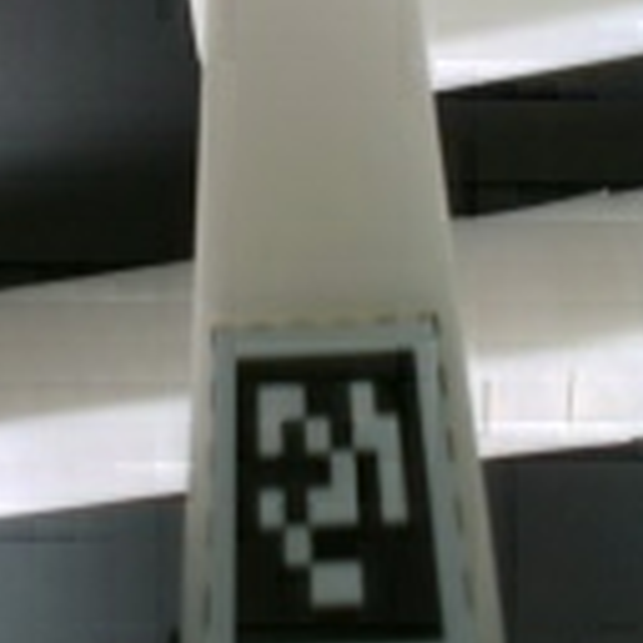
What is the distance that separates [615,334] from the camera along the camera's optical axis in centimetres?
19.2

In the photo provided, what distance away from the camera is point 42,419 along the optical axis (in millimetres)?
200

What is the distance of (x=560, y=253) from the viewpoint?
0.671 feet

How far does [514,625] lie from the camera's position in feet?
0.932

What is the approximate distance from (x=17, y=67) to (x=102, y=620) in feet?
0.433

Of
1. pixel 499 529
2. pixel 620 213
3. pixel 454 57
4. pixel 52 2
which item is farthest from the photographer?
pixel 499 529

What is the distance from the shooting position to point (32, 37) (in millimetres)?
192

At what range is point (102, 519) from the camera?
264 mm

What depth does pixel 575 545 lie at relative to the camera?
26.7cm

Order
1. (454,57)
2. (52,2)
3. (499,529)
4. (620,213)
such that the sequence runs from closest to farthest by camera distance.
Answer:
(454,57)
(52,2)
(620,213)
(499,529)

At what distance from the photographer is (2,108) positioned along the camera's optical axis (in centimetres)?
19.9

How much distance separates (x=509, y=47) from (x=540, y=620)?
159 millimetres

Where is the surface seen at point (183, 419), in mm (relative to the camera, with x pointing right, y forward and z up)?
(-35, 200, -14)

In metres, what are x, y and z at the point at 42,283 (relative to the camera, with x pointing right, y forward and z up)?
(-0.079, 0.221, 0.006)

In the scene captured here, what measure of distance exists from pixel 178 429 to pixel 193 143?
0.042 m

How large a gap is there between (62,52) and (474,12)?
10.0cm

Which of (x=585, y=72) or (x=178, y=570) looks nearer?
(x=585, y=72)

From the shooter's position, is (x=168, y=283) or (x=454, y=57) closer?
(x=454, y=57)

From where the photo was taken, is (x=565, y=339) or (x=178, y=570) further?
(x=178, y=570)

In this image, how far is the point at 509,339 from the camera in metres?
0.195

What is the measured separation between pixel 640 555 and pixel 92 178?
0.617ft

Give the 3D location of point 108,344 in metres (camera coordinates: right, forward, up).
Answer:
(-0.057, 0.209, -0.003)
